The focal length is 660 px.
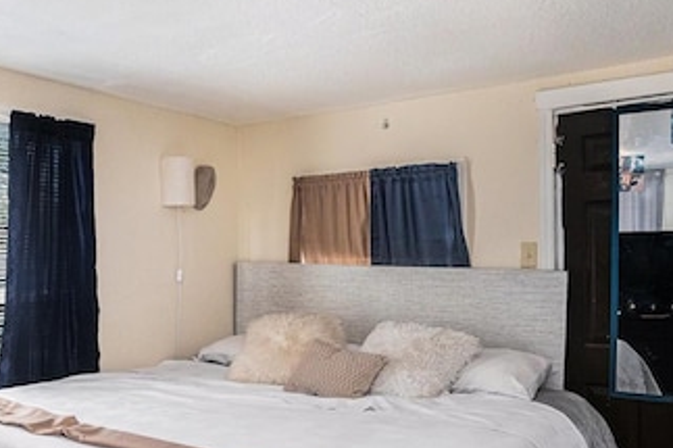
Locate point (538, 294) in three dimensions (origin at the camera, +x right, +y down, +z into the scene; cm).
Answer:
(106, 39, 368)

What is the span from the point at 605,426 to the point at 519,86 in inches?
72.1

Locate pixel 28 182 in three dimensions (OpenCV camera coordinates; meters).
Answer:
(-1.59, -0.22, 3.27)

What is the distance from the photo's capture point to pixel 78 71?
3.37 meters

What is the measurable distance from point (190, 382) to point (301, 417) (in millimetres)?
865

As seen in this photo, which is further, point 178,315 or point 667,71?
point 178,315

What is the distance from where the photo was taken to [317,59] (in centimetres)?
332

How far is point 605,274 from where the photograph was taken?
361 centimetres

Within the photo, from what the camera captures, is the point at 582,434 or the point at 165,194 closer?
the point at 582,434

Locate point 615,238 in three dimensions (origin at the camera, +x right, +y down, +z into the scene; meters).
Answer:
(1.39, 0.09, 3.59)

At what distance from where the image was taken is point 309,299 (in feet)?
14.3

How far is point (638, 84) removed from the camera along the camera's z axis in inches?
141

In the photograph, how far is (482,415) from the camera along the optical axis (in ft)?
8.83

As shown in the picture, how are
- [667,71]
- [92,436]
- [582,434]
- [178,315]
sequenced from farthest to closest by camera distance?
[178,315] > [667,71] > [582,434] > [92,436]

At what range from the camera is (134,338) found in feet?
12.8

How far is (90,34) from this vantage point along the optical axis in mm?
2830

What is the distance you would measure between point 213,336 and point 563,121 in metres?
2.53

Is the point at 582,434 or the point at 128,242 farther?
the point at 128,242

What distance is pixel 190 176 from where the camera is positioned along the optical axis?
13.5ft

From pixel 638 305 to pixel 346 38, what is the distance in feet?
6.47

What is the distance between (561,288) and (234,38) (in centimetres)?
210

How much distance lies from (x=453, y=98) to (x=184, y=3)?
6.44 ft

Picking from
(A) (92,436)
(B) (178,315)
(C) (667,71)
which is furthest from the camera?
(B) (178,315)
